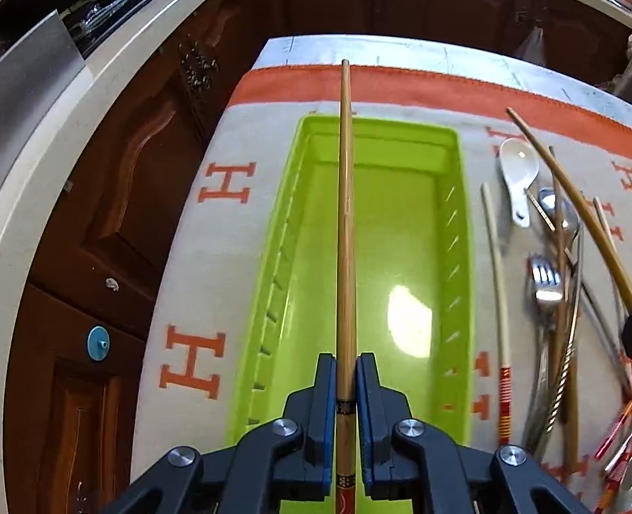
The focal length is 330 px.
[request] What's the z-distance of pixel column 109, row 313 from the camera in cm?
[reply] Approximately 31.3 centimeters.
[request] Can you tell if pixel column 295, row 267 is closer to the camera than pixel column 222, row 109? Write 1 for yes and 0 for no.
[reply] 1
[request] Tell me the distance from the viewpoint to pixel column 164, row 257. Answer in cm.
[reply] 43.7 centimeters or so.
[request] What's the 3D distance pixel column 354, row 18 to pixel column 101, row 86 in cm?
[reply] Approximately 70.9 centimeters.
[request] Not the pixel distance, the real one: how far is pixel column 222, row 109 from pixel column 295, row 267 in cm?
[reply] Close to 48.9 centimeters.
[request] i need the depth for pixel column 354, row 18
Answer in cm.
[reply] The camera is 69.3 centimeters from pixel column 354, row 18.
